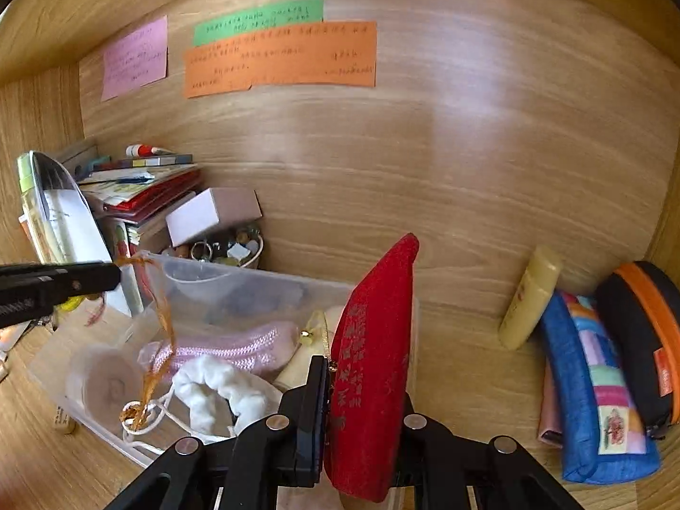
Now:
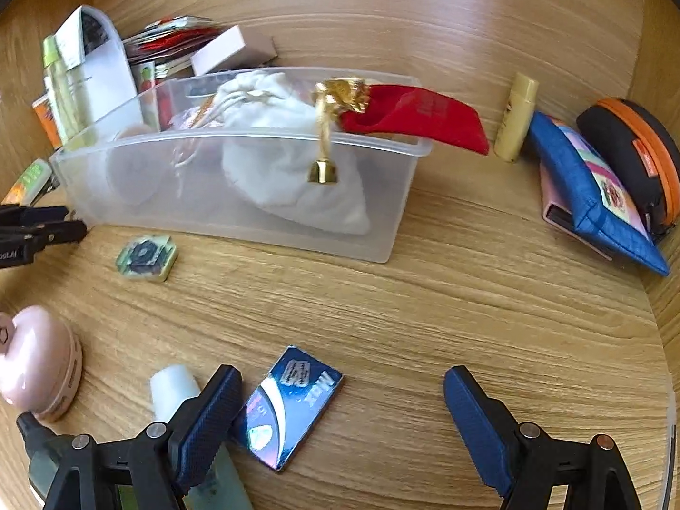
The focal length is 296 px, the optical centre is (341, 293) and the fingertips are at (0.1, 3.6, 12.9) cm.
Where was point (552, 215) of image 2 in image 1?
[547, 436]
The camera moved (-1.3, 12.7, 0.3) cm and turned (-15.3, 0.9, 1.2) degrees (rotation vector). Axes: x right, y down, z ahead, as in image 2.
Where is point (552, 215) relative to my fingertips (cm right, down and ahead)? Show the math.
Same point in image 1: (547, 436)
Lens distortion: too large to triangulate
Depth ~ 19.5 cm
Right of the camera ~ 17.7 cm
Down from the camera ~ -6.6 cm
Offset = (right, down, depth) - fingertips = (17.7, -6.6, 19.5) - (0.1, 3.6, 12.9) = (17.6, -10.2, 6.6) cm
Between the fingers? no
